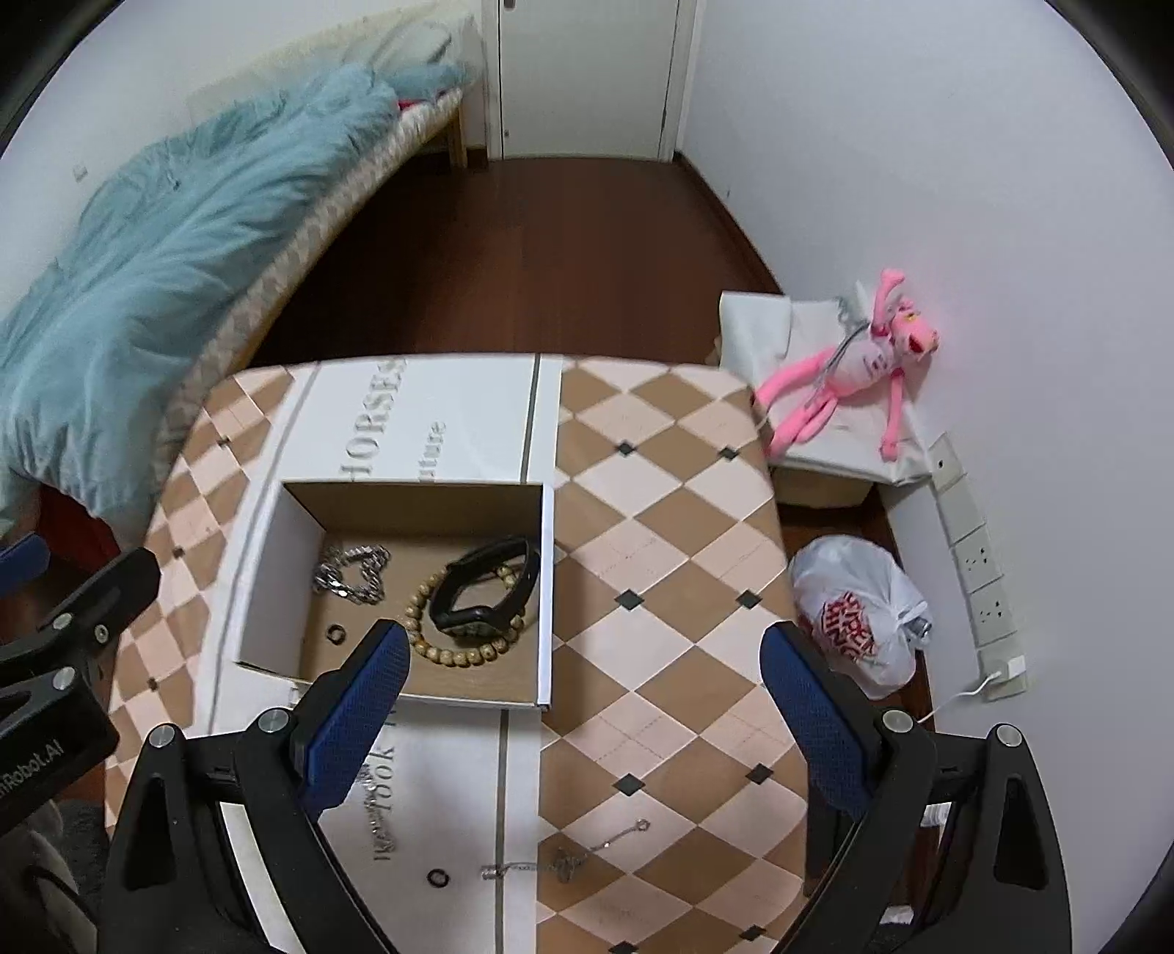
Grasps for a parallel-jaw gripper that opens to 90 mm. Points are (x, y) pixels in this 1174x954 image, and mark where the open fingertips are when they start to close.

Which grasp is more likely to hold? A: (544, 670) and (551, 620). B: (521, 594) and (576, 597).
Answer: B

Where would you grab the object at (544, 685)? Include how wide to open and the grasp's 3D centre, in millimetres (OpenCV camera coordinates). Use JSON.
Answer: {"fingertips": [[522, 644], [574, 645]], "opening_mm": 28, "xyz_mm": [-19, 77, 231]}

